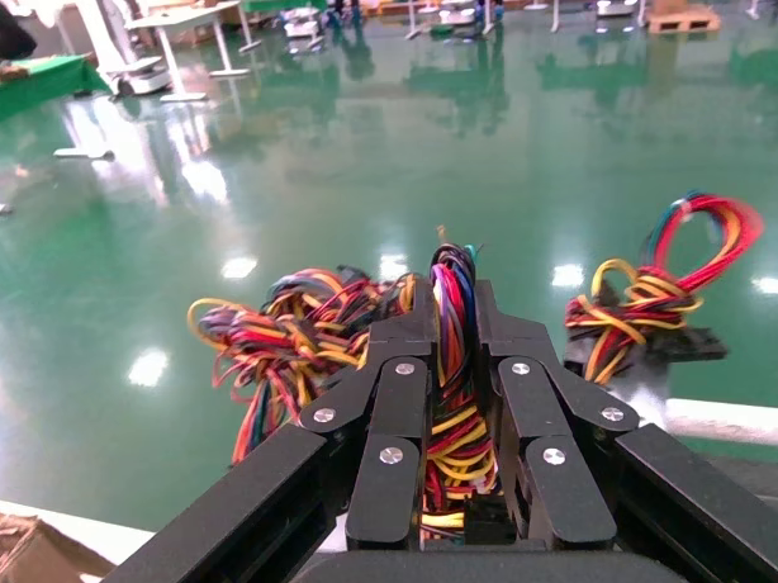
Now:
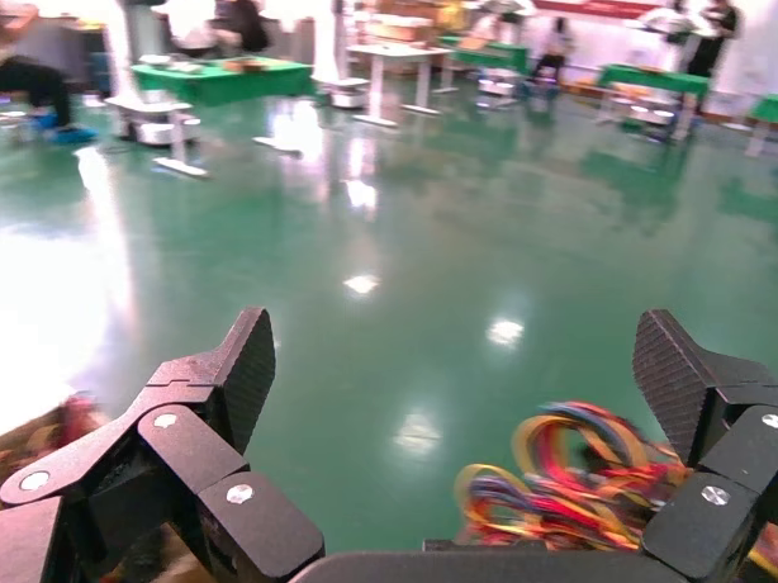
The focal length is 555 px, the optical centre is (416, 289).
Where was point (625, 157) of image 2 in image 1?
[446, 64]
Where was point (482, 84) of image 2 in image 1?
[286, 30]
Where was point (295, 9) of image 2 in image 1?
out of view
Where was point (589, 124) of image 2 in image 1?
[403, 42]
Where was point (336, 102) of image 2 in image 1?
[135, 89]
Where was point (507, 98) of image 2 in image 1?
[314, 37]
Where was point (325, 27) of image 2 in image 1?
[90, 10]
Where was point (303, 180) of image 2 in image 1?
[127, 181]
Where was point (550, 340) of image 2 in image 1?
hidden
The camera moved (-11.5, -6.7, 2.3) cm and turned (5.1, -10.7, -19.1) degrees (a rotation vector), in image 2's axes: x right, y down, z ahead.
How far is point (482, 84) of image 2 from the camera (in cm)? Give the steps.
Same point in image 1: (286, 30)
Lens distortion: small
Without the rotation = (286, 30) rotated by (-5.1, 10.7, 19.1) degrees = (472, 80)
Shift in x = 472 − 482 = -10 px
Pixels from centre = 472 − 416 = 56 px
Depth = (focal length × move right − pixels from centre × move ahead) ÷ shift = (555 × (-11.5) − 56 × 2.3) ÷ (-10) = (-6382.5 − 128.8) ÷ (-10) = -6511.3 ÷ (-10) = 651.1 cm
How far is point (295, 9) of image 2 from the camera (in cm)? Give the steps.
Same point in image 1: out of view, so can't triangulate
Estimated depth ≈ 572.8 cm
